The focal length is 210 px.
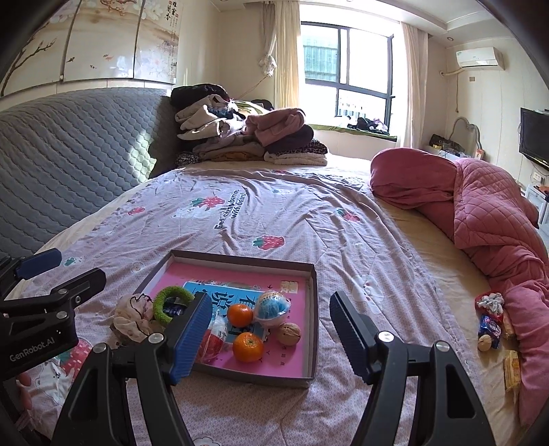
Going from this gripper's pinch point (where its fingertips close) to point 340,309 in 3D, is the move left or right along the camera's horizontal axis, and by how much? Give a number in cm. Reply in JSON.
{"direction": "right", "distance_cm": 3.4}

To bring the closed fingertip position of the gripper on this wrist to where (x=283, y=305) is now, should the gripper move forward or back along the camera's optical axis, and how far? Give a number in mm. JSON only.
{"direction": "forward", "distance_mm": 146}

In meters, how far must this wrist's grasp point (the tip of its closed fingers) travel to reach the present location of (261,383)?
0.162

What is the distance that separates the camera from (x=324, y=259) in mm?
444

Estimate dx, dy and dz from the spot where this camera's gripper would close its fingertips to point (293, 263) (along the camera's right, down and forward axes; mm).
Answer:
(39, 7, 264)

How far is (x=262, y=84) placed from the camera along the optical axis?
2131mm

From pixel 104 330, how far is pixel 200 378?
0.200m

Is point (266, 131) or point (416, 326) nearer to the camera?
point (416, 326)

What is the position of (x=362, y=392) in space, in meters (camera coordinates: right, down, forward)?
(0.118, 0.198, 0.203)

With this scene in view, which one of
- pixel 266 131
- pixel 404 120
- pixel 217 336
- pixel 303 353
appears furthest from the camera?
pixel 404 120

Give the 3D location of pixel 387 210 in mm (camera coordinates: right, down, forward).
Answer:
(417, -107, 676)

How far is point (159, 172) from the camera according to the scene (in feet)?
3.604

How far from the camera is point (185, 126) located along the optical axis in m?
1.146

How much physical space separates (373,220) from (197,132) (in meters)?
1.131

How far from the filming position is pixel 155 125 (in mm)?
1017

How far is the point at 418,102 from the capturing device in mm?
1811

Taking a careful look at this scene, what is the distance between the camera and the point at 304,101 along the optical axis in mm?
2262

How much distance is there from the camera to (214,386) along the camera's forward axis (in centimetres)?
21.1

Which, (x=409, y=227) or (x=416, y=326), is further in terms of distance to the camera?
(x=409, y=227)

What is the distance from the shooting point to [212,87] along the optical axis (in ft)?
3.807

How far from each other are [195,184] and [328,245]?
59.5cm

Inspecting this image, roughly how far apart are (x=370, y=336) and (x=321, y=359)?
0.707 ft

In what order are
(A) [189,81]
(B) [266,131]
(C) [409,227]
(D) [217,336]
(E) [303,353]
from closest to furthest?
(D) [217,336]
(E) [303,353]
(C) [409,227]
(B) [266,131]
(A) [189,81]

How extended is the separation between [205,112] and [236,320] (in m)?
1.286

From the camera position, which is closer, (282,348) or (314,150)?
(282,348)

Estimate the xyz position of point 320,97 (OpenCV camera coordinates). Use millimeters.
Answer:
(751, -2229, 2698)

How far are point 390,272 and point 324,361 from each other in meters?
0.262
